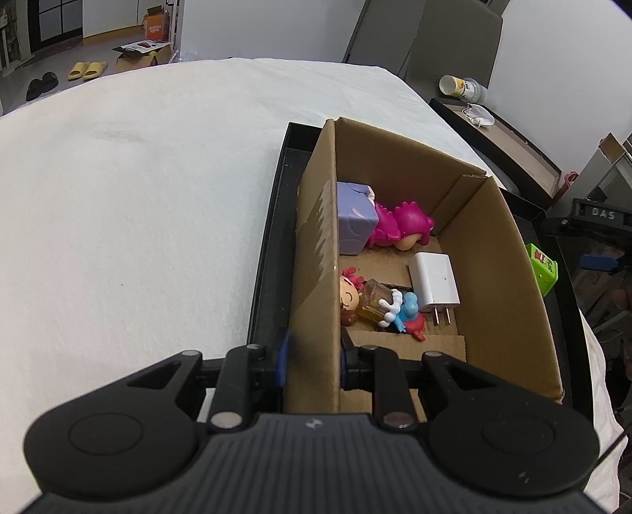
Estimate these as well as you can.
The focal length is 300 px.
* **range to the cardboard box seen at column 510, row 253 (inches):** 7.0
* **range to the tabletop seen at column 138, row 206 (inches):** 8.6
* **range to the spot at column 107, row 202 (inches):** 8.3
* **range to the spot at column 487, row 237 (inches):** 8.0
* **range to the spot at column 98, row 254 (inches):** 7.3
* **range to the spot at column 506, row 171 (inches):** 18.1
